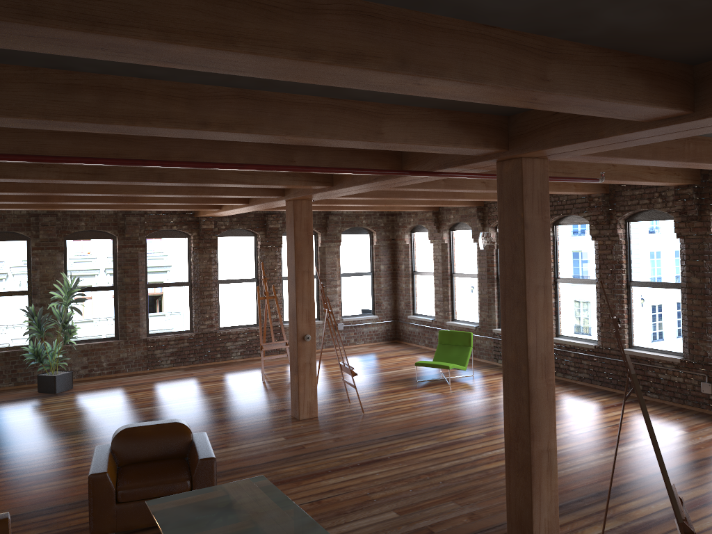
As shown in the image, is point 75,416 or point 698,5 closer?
point 698,5

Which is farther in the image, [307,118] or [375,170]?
[375,170]

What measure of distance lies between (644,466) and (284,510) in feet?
13.7

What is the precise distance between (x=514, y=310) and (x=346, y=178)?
281cm

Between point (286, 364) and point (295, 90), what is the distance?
31.5 ft

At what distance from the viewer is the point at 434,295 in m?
13.8

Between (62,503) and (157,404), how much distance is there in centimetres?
374

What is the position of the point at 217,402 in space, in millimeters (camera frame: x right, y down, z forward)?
(-2192, 2586, 9731)

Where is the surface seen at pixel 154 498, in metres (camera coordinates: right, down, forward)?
(-1.75, 2.26, 5.36)

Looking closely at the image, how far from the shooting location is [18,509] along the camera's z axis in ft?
19.3

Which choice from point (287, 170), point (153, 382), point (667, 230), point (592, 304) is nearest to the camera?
point (287, 170)

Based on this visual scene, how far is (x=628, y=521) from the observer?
5.27m

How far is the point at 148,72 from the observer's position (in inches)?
130

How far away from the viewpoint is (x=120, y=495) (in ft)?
17.3

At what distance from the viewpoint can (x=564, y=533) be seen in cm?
509

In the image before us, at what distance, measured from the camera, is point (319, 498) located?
5924 millimetres

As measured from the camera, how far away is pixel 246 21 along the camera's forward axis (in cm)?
216

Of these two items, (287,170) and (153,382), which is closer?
(287,170)

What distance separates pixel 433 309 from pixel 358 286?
6.32 feet

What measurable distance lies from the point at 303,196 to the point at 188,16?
6.02m

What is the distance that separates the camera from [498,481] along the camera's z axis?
623cm

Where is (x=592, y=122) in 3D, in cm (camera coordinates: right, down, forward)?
(155, -76, 405)

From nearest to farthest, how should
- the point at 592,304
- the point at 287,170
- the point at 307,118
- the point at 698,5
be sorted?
the point at 698,5, the point at 307,118, the point at 287,170, the point at 592,304
